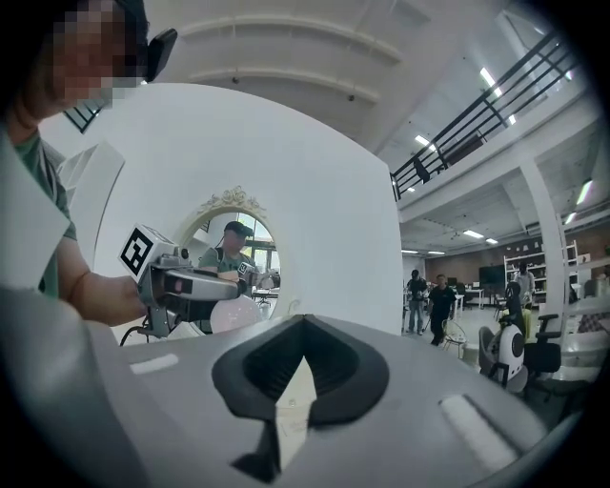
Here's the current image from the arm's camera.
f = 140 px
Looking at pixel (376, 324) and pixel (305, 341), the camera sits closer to pixel (305, 341).
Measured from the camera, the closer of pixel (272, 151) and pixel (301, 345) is pixel (301, 345).
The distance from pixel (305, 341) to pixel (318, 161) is 32.1 inches.
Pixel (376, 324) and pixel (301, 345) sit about 27.6 inches from each other.
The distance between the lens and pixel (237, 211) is 22.1 inches.
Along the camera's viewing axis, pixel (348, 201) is 27.7 inches out.
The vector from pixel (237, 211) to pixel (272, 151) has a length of 14.9 inches.
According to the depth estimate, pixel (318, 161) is 28.2 inches from the camera.
